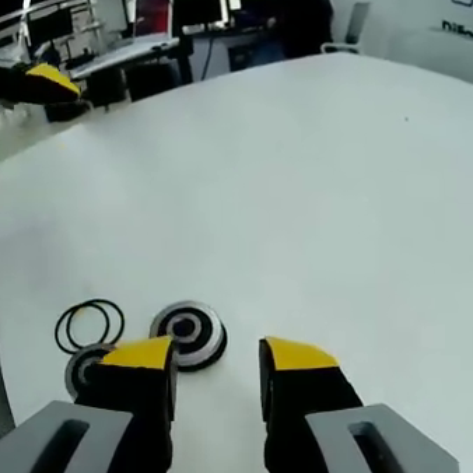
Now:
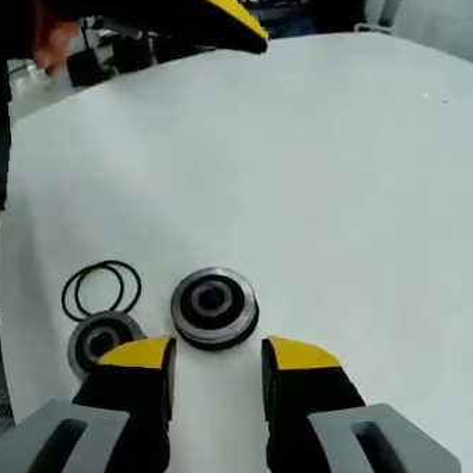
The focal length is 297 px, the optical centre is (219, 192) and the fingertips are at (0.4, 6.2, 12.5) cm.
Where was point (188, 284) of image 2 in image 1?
[164, 316]
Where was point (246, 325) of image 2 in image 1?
[215, 349]
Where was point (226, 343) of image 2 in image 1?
[198, 365]
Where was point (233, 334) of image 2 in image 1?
[204, 357]
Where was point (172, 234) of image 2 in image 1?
[149, 271]
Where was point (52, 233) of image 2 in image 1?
[41, 274]
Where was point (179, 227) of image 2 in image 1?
[155, 264]
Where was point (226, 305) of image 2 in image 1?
[196, 333]
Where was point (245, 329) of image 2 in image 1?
[214, 353]
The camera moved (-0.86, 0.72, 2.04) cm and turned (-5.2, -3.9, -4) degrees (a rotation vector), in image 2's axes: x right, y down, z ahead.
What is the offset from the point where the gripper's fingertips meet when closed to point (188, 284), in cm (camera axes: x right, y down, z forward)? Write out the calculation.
Match in image 1: (164, 316)
Lens distortion: too large to triangulate
Depth by eye ≈ 14.7 cm
Right of the camera ≈ -1.6 cm
Down from the camera ≈ 4.8 cm
From the fingertips = (right, down, depth) - fingertips = (-1.6, 4.8, 14.7) - (0.4, 6.2, 12.5) = (-2.0, -1.4, 2.2) cm
Between the fingers? no
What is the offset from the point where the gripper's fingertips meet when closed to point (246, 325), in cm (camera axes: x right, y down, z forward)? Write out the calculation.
Match in image 1: (215, 349)
Lens distortion: too large to triangulate
Depth by eye ≈ 13.1 cm
Right of the camera ≈ 1.3 cm
Down from the camera ≈ 6.3 cm
From the fingertips = (right, down, depth) - fingertips = (1.3, 6.3, 13.1) - (0.4, 6.2, 12.5) = (0.9, 0.1, 0.6) cm
Between the fingers? maybe
